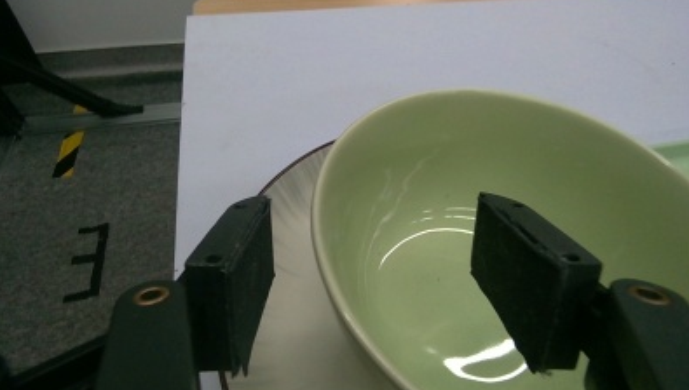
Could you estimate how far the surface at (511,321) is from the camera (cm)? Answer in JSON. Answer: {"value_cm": 8.4}
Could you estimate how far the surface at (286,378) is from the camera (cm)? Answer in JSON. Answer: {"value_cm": 13.4}
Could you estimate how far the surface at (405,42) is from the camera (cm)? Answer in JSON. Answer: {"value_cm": 31.4}
